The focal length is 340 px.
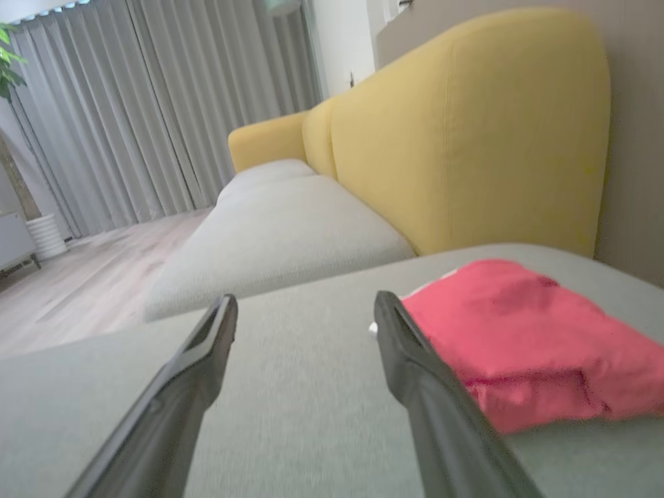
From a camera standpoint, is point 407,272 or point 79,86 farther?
point 79,86

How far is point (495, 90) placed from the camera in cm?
54.0

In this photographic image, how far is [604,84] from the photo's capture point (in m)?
0.560

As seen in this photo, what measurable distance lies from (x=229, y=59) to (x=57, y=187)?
85.39 inches

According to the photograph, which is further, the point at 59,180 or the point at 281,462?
the point at 59,180

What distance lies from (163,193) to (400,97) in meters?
3.410

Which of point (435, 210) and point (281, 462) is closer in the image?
point (281, 462)

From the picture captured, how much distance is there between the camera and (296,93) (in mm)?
3462

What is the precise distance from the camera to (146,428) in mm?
59

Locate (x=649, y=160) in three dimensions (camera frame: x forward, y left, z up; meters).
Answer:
(0.565, -0.495, 0.137)

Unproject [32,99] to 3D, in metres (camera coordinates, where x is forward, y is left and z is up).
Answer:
(3.028, 2.852, 1.443)

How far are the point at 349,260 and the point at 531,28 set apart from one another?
1.456ft

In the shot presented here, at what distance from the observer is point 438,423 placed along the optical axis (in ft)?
0.215

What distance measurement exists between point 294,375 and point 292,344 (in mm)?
46

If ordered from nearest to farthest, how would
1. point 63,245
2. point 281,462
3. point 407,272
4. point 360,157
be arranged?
1. point 281,462
2. point 407,272
3. point 360,157
4. point 63,245

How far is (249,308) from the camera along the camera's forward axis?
42.1 centimetres

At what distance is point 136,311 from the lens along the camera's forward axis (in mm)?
1380

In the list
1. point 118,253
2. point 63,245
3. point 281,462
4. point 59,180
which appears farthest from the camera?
point 59,180

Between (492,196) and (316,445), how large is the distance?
511 millimetres

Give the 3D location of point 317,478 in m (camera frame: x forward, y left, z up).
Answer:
(0.193, 0.009, -0.138)

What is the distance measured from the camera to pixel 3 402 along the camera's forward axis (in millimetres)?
308

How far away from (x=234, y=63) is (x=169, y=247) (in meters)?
2.036

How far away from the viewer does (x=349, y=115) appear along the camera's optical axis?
114.3 cm
